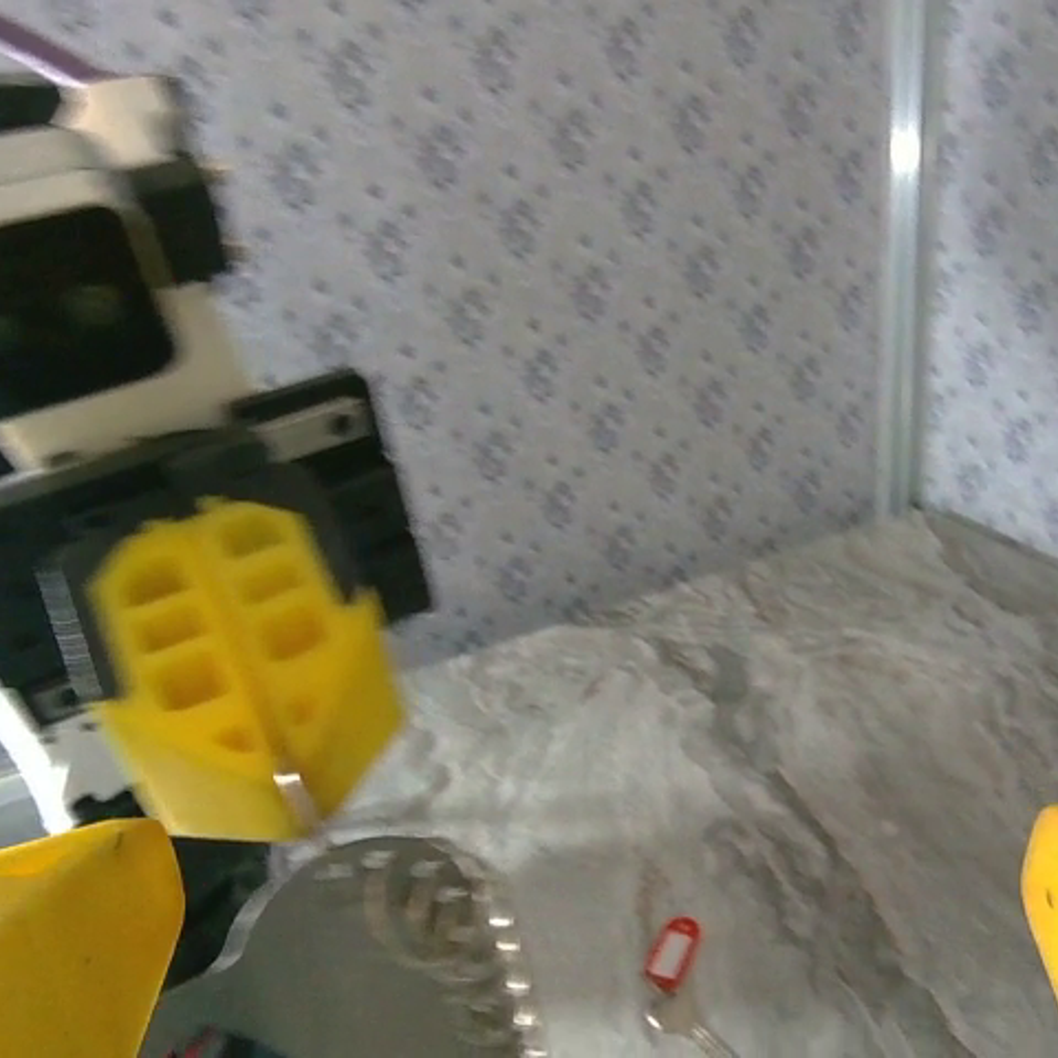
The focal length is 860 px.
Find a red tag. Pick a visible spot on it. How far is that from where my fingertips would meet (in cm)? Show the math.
Where the fingertips would meet: at (603, 856), depth ≈ 9.3 cm
Red tag: at (675, 946), depth ≈ 48.6 cm
Ahead = object depth - fingertip depth = 48.6 - 9.3 = 39.3 cm
Right of the fingertips ≈ 4.5 cm
Down from the fingertips ≈ 20.1 cm
Distance = sqrt(ahead^2 + right^2 + down^2) = sqrt(39.3^2 + 4.5^2 + 20.1^2) = 44.4 cm
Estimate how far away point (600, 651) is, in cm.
77.3
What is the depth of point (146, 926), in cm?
8.9
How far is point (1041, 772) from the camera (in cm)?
57.5
